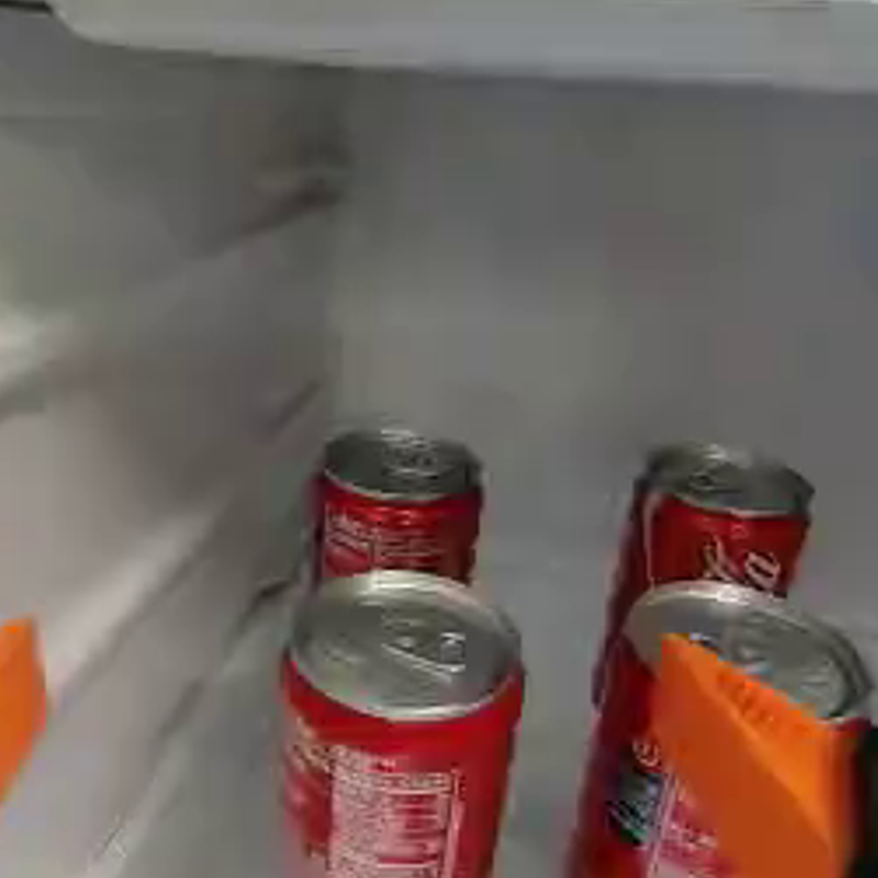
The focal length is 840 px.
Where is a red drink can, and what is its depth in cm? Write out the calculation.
Pixel: (400, 491)
Opposite edges: (316, 503), (480, 503)
Size in the image = 480 − 316 = 164 px
True size ≈ 5.4 cm
Distance = focal length × true size ÷ size in the image = 840 × 5.4 ÷ 164 = 27.7 cm
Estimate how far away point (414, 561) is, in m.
0.268
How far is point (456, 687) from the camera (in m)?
0.183
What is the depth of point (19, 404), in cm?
18.7
